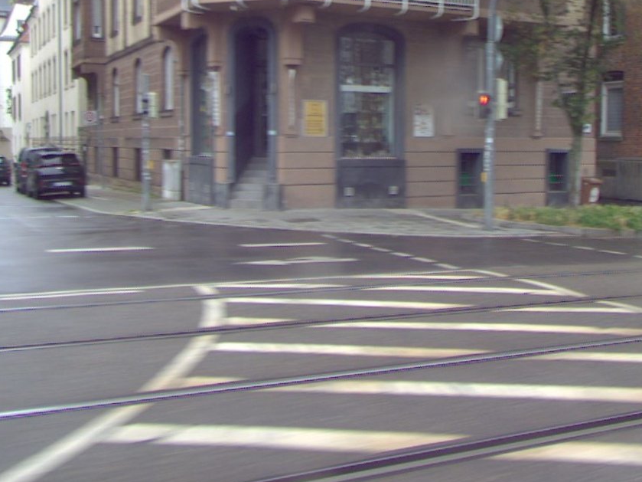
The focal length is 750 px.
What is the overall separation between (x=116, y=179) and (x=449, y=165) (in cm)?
1455

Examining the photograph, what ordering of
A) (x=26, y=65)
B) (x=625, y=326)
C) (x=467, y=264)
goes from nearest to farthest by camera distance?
(x=625, y=326) < (x=467, y=264) < (x=26, y=65)

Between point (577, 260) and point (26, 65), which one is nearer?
point (577, 260)

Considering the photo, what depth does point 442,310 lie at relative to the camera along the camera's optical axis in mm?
7377

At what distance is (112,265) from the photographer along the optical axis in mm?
9645

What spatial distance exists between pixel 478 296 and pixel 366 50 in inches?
640

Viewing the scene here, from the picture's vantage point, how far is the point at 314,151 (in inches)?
744

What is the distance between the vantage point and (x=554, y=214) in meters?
17.1

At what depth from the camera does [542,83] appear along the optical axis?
22138mm

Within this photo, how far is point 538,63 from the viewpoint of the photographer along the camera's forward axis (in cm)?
2171

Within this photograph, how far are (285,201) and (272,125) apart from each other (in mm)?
1813

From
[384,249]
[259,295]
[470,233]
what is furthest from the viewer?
[470,233]

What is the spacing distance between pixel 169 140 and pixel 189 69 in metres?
2.74

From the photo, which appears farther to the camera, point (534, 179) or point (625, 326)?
point (534, 179)

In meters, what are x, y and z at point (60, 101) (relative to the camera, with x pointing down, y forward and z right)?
(-7.60, 42.15, -14.85)

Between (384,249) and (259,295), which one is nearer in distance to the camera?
(259,295)

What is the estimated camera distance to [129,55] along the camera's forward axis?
2683 cm

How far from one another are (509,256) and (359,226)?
4.35 metres

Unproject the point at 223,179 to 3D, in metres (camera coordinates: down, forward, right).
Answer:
(-1.46, 18.60, -2.42)

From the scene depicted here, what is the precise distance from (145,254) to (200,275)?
6.37ft

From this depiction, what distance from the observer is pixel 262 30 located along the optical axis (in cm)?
1940

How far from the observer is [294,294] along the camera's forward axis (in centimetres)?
793

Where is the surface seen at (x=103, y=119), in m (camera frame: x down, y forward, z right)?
(-4.89, 31.34, -9.20)
